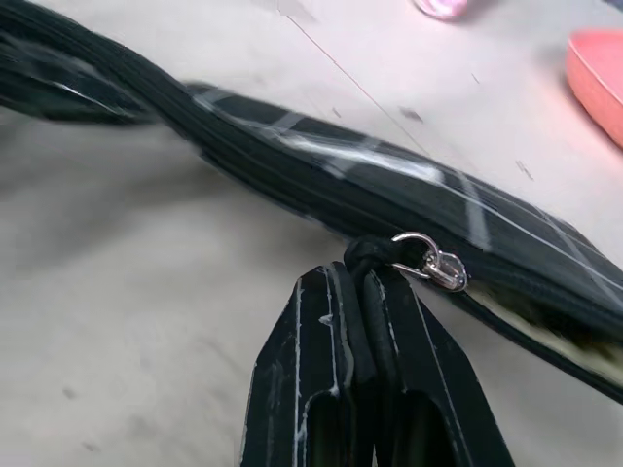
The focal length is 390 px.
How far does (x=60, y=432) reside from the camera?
0.12 m

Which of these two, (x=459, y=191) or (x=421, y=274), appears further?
(x=459, y=191)

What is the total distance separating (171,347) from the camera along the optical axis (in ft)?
0.45

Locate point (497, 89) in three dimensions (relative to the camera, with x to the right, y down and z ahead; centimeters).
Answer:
(14.7, -11.1, 29.2)

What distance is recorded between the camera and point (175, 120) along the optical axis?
104 millimetres

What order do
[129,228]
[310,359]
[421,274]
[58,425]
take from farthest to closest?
[129,228]
[58,425]
[421,274]
[310,359]

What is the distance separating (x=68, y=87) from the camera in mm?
132

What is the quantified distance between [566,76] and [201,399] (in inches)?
14.56

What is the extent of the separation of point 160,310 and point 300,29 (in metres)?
0.24

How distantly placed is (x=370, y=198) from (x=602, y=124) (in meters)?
0.28

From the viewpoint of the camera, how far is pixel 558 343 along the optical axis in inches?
3.76

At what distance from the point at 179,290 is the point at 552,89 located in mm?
322

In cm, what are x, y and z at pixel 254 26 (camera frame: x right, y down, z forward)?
(-3.8, -15.2, 28.0)

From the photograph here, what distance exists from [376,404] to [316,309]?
1.9cm

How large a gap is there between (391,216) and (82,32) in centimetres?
10.1

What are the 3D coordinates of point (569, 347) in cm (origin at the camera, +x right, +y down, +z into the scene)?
(6.6, 2.9, 9.5)

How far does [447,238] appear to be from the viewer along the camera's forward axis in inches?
3.74

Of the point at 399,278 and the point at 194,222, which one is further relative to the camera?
the point at 194,222

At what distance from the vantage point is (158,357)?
0.440ft

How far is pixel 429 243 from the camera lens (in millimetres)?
89

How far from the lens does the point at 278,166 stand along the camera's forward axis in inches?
4.01

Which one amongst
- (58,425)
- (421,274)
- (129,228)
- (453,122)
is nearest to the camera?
(421,274)
